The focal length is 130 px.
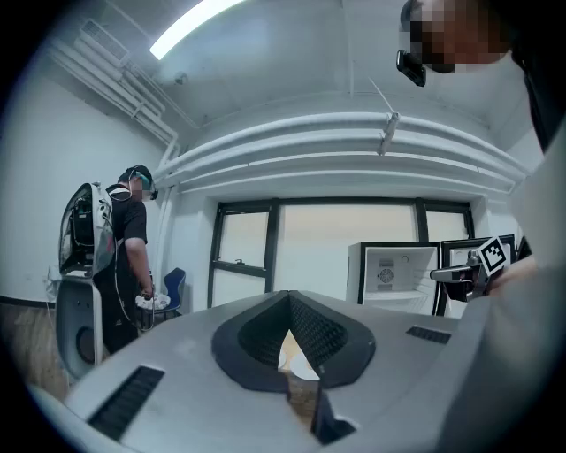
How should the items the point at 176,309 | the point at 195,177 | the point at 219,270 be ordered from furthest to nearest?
1. the point at 219,270
2. the point at 195,177
3. the point at 176,309

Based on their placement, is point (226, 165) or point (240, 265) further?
point (240, 265)

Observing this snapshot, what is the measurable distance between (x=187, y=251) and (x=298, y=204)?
5.172ft

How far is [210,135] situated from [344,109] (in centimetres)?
196.6

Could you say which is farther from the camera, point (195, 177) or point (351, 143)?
point (195, 177)

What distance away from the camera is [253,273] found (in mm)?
1500

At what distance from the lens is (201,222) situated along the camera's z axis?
1.563m

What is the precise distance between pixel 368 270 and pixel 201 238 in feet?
5.924

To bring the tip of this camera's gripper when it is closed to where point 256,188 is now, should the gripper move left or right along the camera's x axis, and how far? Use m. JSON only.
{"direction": "left", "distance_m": 0.330}

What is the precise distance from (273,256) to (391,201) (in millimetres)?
1443

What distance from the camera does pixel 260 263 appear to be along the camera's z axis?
1541 millimetres

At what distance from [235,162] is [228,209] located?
754mm

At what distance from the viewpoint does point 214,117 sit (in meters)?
1.699

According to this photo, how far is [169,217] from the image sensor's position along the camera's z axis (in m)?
1.607

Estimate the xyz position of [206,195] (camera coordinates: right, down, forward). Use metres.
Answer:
(-1.061, -0.409, 1.625)

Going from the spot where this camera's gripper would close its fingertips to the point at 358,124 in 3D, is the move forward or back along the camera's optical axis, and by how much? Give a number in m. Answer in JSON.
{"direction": "forward", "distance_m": 0.580}

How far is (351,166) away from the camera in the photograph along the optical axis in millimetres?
1144

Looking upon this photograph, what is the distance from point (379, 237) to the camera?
1217 mm

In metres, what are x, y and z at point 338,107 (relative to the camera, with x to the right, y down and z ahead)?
(0.647, -1.459, 1.254)

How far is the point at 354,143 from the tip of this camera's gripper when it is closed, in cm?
115.6

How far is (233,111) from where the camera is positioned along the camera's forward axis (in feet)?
5.324

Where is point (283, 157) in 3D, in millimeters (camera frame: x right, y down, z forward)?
(-19, -655, 1197)

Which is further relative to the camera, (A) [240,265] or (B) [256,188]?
(A) [240,265]

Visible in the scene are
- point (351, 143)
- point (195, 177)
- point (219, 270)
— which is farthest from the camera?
point (219, 270)

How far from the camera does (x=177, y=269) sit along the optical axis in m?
1.317

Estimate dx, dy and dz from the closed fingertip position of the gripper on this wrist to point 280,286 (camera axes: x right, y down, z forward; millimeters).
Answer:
(-60, 617, 1308)

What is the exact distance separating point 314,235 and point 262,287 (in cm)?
84.2
